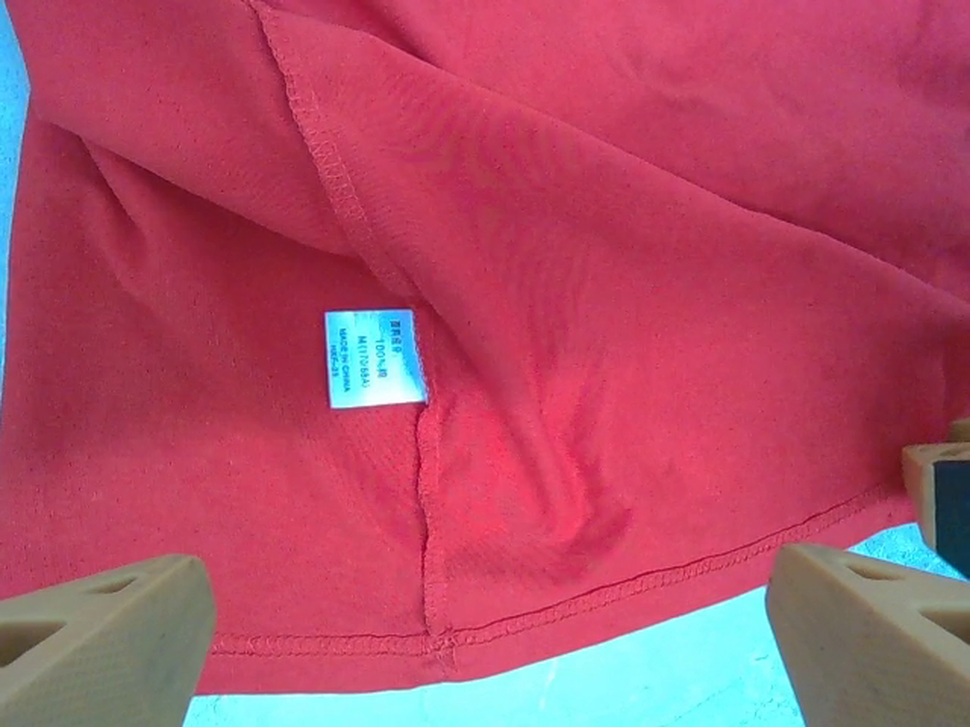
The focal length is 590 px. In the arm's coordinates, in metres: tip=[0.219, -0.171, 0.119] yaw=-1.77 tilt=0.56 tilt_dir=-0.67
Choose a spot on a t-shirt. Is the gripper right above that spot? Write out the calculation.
T-shirt: pixel (638, 273)
Where the gripper would land: (395, 474)
Error right in the image ≈ 0.088 m
Error up in the image ≈ 0.071 m
Image right, in the arm's axes = (cos(yaw), sin(yaw)) = (cos(-1.77), sin(-1.77)) = (-0.198, -0.980)
Image up, in the arm's axes = (-sin(yaw), cos(yaw)) = (0.980, -0.198)
Move = error right * image right + error up * image up = 0.088 * (-0.198, -0.980) + 0.071 * (0.980, -0.198) = (0.052, -0.100) m
Goal = tip + move = (0.219, -0.171) + (0.052, -0.100) = (0.271, -0.271) m
Length of the move = sqrt(0.052^2 + (-0.100)^2) = 0.113 m
Lined up (within 0.02 m)? 0.113 >= 0.02, so no
